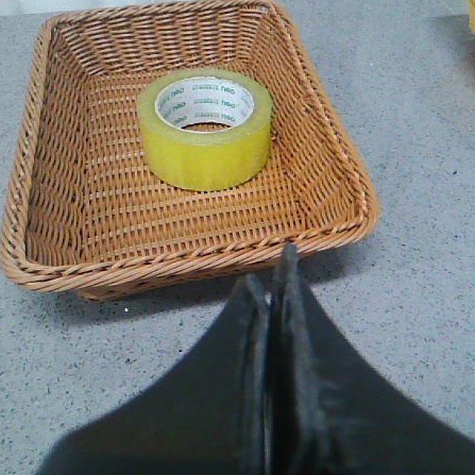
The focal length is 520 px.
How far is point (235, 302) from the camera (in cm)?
10.4
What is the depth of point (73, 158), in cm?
44.1
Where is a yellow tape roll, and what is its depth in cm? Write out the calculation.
Position in the image: (194, 160)
Edges: (140, 129), (270, 129)
Size in pixels = 270 - 140 = 130 px
Actual size ≈ 10.2 cm
Distance from the camera = focal length * actual size / size in pixels = 520 * 10.2 / 130 = 40.8 cm
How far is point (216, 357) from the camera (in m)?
0.08
